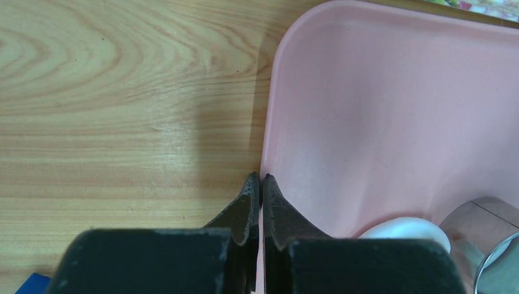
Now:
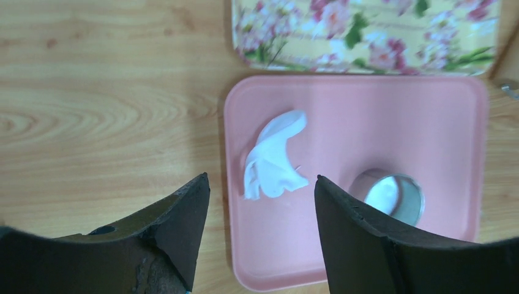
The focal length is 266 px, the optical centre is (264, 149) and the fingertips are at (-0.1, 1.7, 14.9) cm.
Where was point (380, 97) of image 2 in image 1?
out of view
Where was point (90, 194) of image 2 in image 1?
[26, 188]
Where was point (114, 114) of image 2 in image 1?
[68, 45]
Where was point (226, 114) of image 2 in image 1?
[277, 69]
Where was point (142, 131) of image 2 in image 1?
[123, 87]
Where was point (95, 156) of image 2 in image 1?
[34, 123]
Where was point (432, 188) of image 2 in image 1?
out of view
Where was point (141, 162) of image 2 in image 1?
[119, 143]
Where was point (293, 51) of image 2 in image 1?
out of view
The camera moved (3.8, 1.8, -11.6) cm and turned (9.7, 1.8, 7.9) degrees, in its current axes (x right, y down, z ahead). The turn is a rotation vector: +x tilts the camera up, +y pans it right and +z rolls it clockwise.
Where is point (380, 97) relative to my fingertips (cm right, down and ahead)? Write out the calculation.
Same point in image 1: out of view, so can't triangulate
Estimated depth ≈ 28.9 cm
Right of the camera = (x − centre x) × depth ÷ focal length = (380 − 264) × 28.9 ÷ 266 = 12.6 cm
Down from the camera = (y − centre y) × depth ÷ focal length = (97 − 149) × 28.9 ÷ 266 = -5.6 cm
From the fingertips = (right, down, depth) − fingertips = (12.6, -5.6, 28.9) − (-0.1, 1.7, 14.9) = (12.7, -7.3, 14.0) cm
Between the fingers? no
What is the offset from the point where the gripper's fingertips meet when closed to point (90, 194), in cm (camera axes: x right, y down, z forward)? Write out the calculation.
Same point in image 1: (26, 188)
Lens distortion: small
Without the rotation = (26, 188) rotated by (-9.7, -1.8, -7.9) degrees = (9, 274)
Shift in x = 9 − 90 = -81 px
Pixels from centre = 9 − 264 = -255 px
Depth = (focal length × move right − pixels from centre × move ahead) ÷ shift = (266 × 3.8 − (-255) × (-11.6)) ÷ (-81) = (1010.8 − 2958) ÷ (-81) = -1947.2 ÷ (-81) = 24.0 cm
Right of the camera ≈ -15.9 cm
Down from the camera ≈ 4.1 cm
From the fingertips = (right, down, depth) − fingertips = (-15.9, 4.1, 24.0) − (-0.1, 1.7, 14.9) = (-15.8, 2.4, 9.1) cm
Between the fingers? no
